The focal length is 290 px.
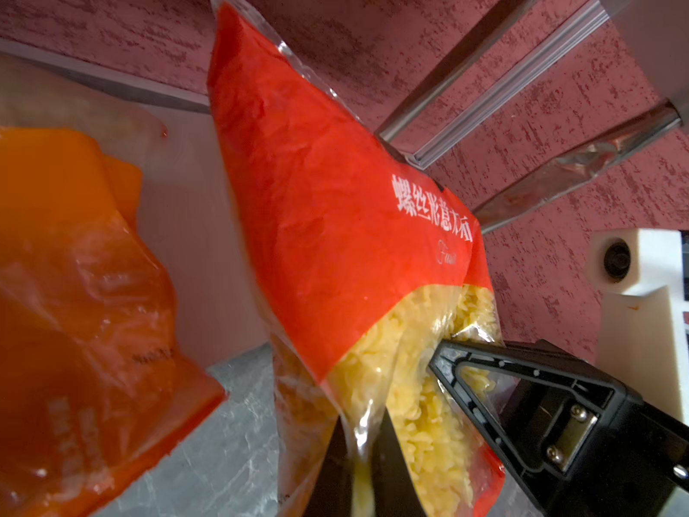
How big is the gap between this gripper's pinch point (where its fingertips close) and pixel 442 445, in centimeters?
5.0

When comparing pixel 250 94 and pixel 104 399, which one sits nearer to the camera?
pixel 250 94

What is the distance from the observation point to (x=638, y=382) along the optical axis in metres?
0.128

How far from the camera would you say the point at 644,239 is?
0.419ft

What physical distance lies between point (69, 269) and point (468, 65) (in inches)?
14.34

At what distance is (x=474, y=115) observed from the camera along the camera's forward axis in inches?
24.41

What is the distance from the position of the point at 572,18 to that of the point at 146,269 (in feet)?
2.323

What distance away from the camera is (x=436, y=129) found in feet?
2.155

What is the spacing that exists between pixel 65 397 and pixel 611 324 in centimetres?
25.0

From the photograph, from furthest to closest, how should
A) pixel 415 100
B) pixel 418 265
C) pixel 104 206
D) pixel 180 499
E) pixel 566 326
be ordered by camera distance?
pixel 566 326 → pixel 415 100 → pixel 180 499 → pixel 104 206 → pixel 418 265

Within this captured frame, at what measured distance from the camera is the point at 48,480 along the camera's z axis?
4.37 inches

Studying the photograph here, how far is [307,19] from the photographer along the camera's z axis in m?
0.337

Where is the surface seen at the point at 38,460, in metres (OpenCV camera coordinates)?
(-0.106, 0.066, 0.109)

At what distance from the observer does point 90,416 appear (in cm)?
12.1

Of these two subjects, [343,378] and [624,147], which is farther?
[624,147]

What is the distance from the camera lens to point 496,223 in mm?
315

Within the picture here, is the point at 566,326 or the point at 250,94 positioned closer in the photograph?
the point at 250,94

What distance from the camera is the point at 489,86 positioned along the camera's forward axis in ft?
1.893

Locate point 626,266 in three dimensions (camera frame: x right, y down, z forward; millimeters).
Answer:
(141, 4, 136)

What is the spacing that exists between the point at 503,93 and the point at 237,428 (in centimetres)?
69.3

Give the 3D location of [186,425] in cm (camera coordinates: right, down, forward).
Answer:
(-8.3, 8.3, 16.1)

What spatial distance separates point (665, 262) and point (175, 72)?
45.8 centimetres

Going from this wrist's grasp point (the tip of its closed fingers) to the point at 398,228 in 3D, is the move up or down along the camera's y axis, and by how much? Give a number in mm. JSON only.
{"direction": "up", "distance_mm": 61}

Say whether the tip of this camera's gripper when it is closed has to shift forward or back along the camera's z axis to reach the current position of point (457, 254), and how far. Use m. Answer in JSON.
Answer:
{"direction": "forward", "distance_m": 0.037}

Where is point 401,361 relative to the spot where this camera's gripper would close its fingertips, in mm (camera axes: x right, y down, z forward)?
(15, -17, 6)

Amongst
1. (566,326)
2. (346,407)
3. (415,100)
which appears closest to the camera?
(346,407)

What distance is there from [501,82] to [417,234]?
631 mm
